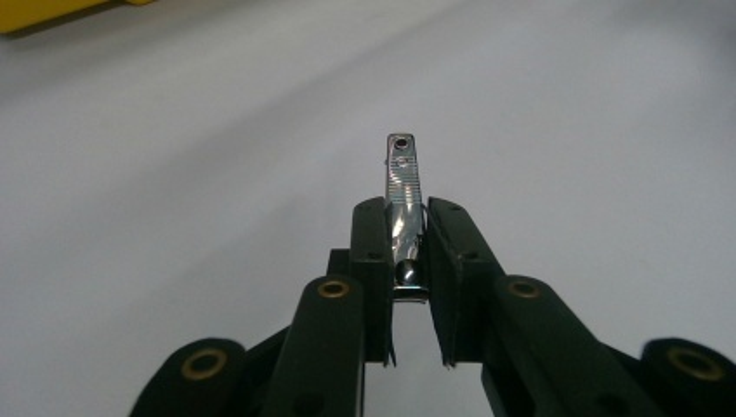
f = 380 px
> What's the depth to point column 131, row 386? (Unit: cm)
It's 14 centimeters away.
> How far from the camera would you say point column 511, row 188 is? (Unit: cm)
About 20 centimeters.
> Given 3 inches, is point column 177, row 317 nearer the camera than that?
No.
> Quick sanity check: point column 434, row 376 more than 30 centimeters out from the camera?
No.
